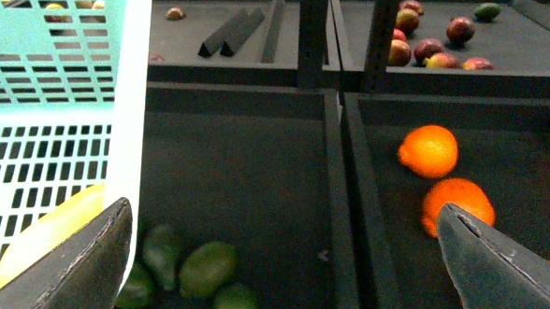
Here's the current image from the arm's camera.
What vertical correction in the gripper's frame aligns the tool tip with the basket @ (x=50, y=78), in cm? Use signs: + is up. -7.9
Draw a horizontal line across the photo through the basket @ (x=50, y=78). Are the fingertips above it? no
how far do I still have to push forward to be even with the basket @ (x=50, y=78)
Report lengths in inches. 11.4
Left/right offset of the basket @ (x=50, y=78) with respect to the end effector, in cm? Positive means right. -22.4
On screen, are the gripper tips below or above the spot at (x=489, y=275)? above
